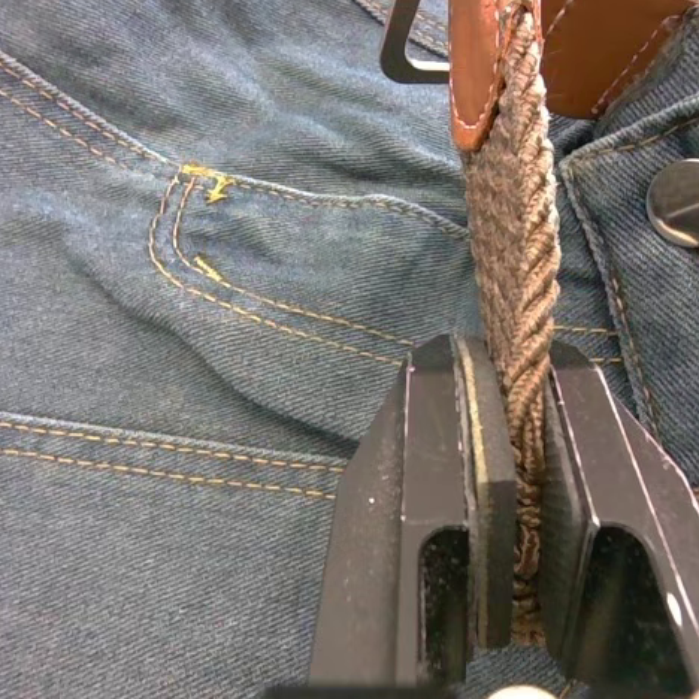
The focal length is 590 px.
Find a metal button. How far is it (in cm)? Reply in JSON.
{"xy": [695, 200], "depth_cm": 9.9}
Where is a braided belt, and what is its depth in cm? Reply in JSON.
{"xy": [508, 281], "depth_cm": 7.4}
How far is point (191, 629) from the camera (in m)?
0.098
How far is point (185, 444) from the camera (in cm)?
11.3
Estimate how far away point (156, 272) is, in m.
0.129
